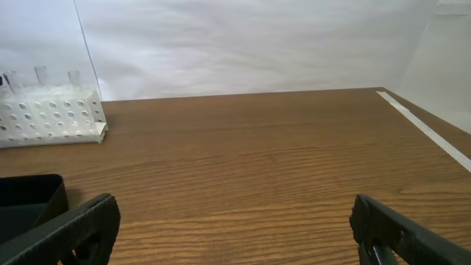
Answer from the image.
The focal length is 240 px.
Query: How far should you strafe to line up with the rack seen at (51,114)? Round it.
Result: left 13 inches
Query: Fingertips to the tray seen at (30,195): how far? Round it.
Result: approximately 13 inches
Query: Report the distance the rack seen at (51,114) lies ahead of the fingertips along the gripper's heading. Round it.
Result: approximately 10 inches
